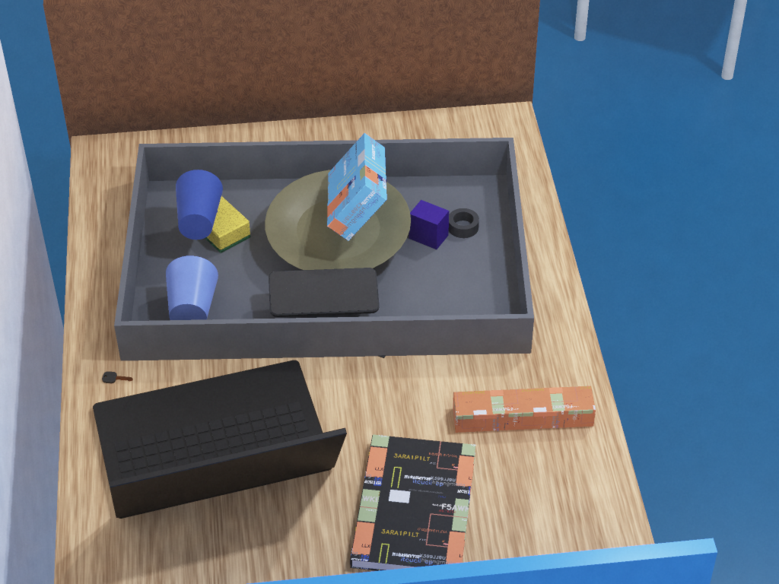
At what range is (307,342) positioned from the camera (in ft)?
7.617

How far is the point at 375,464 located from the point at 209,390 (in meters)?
0.276

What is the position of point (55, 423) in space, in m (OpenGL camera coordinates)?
(-0.587, -0.231, -2.824)

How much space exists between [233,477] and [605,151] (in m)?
1.857

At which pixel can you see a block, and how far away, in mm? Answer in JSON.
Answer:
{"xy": [429, 224], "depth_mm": 2468}

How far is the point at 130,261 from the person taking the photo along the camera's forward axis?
239.6 centimetres

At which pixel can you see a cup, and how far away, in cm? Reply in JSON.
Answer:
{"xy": [190, 287], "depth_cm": 234.4}

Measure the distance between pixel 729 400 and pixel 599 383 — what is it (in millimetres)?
955

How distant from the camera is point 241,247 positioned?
2503 mm

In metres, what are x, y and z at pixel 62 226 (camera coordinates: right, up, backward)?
(-0.722, 0.144, -3.543)

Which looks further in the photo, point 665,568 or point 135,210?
point 135,210

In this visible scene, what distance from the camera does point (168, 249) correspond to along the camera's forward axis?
2502 mm

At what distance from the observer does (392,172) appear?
261.2 centimetres

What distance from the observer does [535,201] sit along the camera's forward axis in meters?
2.579

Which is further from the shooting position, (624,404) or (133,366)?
(624,404)

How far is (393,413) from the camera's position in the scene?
7.446ft

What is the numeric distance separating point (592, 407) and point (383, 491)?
1.051ft

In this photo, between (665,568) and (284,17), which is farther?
(284,17)

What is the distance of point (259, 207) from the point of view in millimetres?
2567
